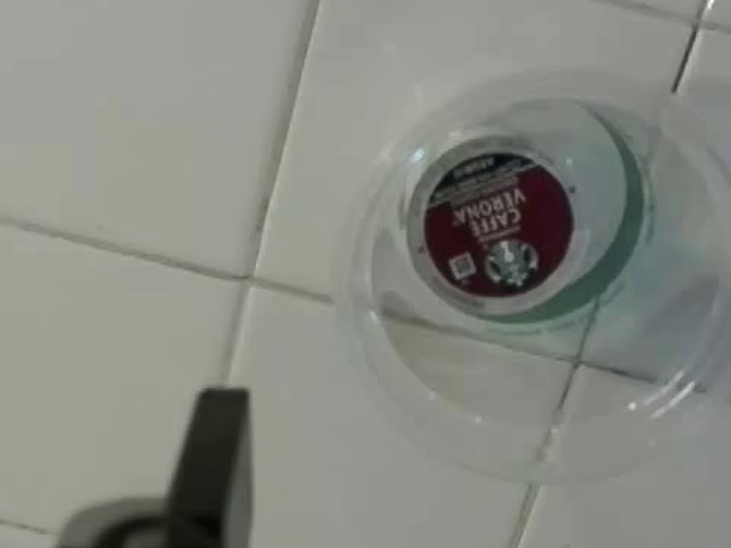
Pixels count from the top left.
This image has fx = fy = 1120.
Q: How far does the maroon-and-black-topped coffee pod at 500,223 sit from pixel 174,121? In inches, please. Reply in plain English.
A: The segment joining pixel 174,121 and the maroon-and-black-topped coffee pod at 500,223 has a length of 4.4 in.
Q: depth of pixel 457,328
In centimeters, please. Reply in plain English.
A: The camera sees pixel 457,328 at a depth of 36.8 cm.
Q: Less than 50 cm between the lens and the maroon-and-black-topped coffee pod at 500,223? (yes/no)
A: yes
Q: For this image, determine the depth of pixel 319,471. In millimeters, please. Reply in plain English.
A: Pixel 319,471 has a depth from the camera of 387 mm.
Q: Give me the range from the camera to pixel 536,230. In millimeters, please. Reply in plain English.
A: Relative to the camera, pixel 536,230 sits at a depth of 305 mm.
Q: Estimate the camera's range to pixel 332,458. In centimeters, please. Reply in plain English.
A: Measured from the camera, pixel 332,458 is 38.5 cm away.
